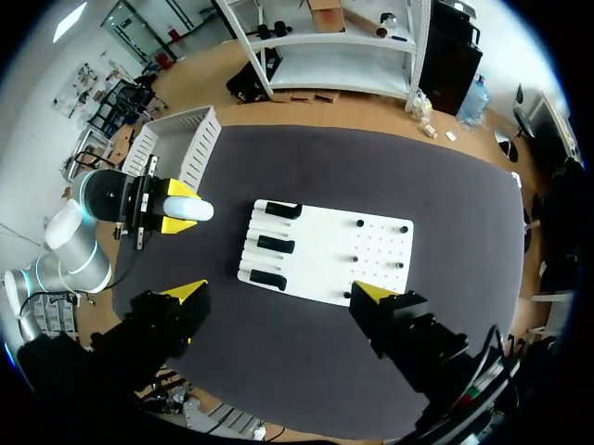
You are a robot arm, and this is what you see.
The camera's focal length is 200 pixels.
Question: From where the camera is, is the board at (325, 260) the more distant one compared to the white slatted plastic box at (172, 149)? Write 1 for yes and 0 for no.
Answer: 0

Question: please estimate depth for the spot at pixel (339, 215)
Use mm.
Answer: about 330 mm

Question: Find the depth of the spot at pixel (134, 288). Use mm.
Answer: about 421 mm

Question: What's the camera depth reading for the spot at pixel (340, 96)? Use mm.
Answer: about 1295 mm

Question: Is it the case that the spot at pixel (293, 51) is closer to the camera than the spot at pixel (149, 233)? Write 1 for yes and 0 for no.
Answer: 0

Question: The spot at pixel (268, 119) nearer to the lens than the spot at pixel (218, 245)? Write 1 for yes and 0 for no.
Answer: 0

